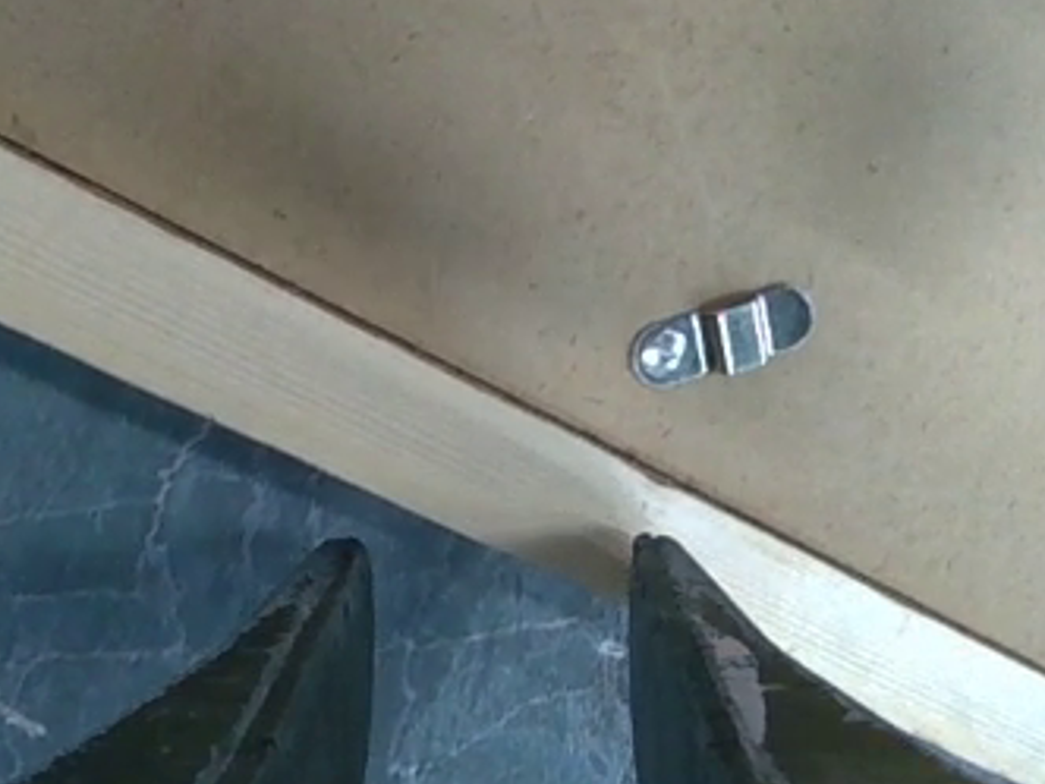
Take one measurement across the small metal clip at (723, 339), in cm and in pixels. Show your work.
True size ≈ 2.3 cm
Endpoints: (631, 368), (809, 314)
Size in the image = √((809 - 631)² + (368 - 314)²) = 186 px
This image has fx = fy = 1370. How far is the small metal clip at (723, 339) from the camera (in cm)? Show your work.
Distance from the camera = focal length · true size / size in the image = 1370 · 2.3 / 186 = 16.9 cm
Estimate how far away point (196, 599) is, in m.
0.156
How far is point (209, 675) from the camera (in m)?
0.103
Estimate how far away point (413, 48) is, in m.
0.139
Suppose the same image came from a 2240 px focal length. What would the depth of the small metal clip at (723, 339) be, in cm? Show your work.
Distance from the camera = focal length · true size / size in the image = 2240 · 2.3 / 186 = 27.7 cm
